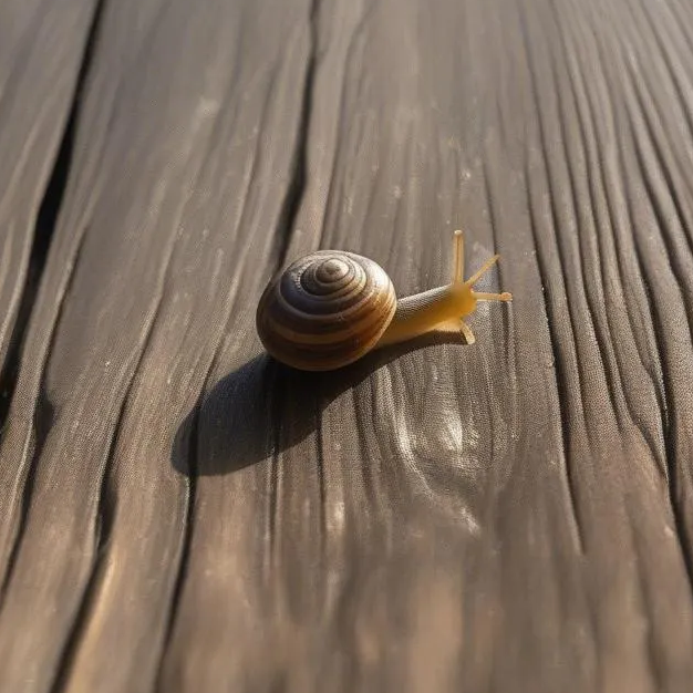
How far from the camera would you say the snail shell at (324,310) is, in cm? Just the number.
18.9
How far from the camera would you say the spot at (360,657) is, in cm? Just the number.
16.8
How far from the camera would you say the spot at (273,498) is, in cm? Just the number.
18.4
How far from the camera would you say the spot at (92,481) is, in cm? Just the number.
18.7
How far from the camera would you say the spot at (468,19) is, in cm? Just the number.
25.7
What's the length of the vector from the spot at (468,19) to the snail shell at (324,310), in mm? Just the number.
91
